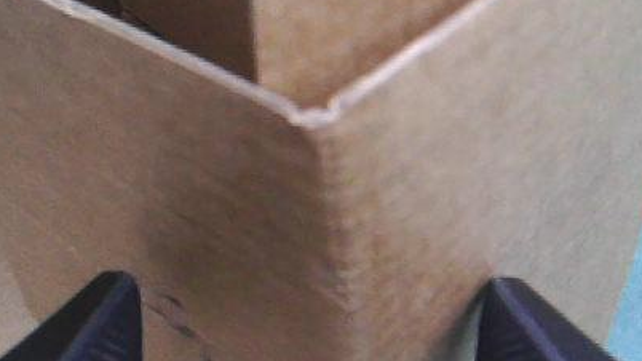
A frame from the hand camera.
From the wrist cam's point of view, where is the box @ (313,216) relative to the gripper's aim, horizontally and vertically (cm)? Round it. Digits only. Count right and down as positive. 0, -3
